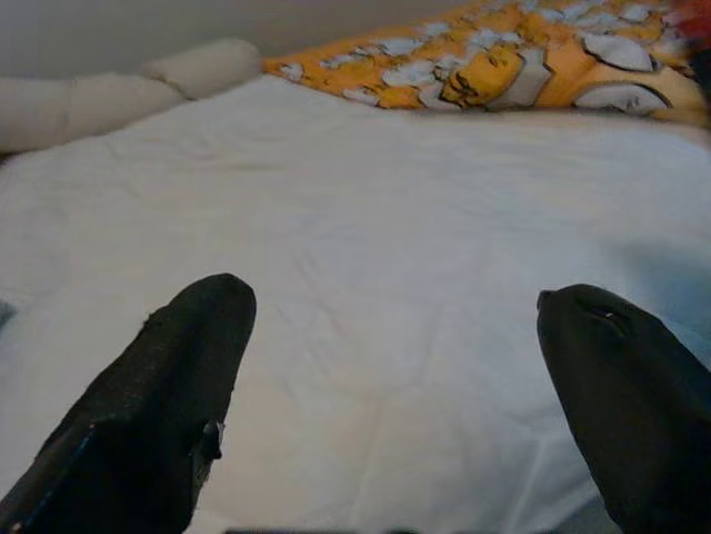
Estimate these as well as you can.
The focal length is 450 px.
The surface at <451, 455> — depth?
Options: 61 cm | 33 cm
-> 33 cm
Which is the far one, the surface at <448, 195> or the surface at <73, 155>?
Options: the surface at <73, 155> | the surface at <448, 195>
-> the surface at <73, 155>
Guess how far the surface at <566, 513> is from the lens.
Options: 63 cm | 35 cm
-> 35 cm
Find out if the surface at <647, 515> is farther than 10 cm from the camera
Options: No | Yes
-> No
Which one is closer to the lens, the surface at <608, 245> or the surface at <693, 335>, in this image?
Options: the surface at <693, 335> | the surface at <608, 245>
-> the surface at <693, 335>
Please estimate how far the surface at <566, 513> lies from the surface at <693, 335>.
Options: 13 cm | 18 cm
-> 18 cm
If you stretched a string from the surface at <647, 515> straight to the surface at <451, 455>, how long would it be?
Options: 28 cm | 57 cm | 14 cm | 114 cm
-> 28 cm
